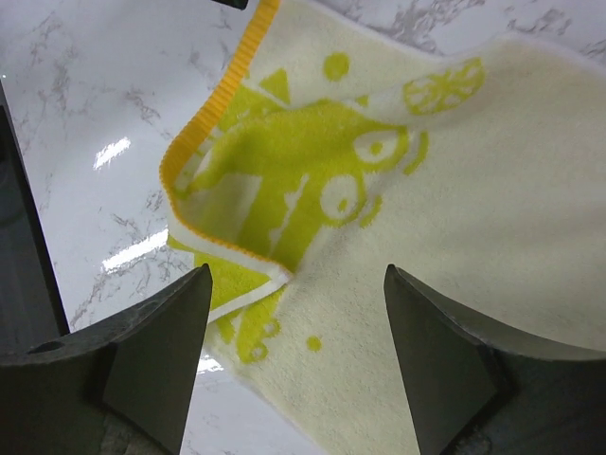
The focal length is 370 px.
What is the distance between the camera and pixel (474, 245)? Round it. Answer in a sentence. I'd say 18 cm.
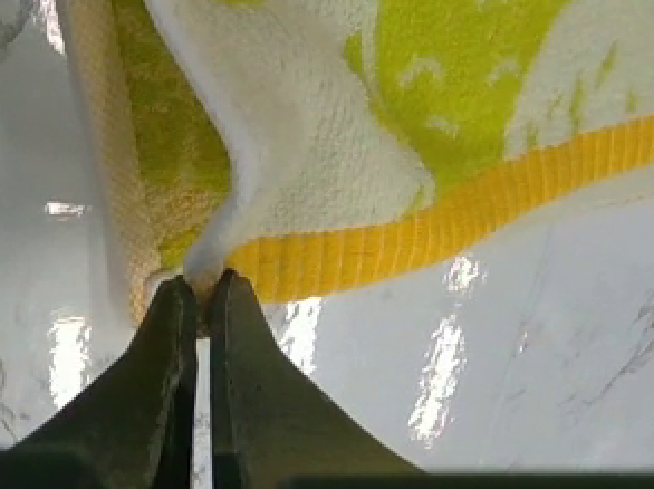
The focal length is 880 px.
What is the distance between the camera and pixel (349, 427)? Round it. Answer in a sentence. I'd say 9 cm.
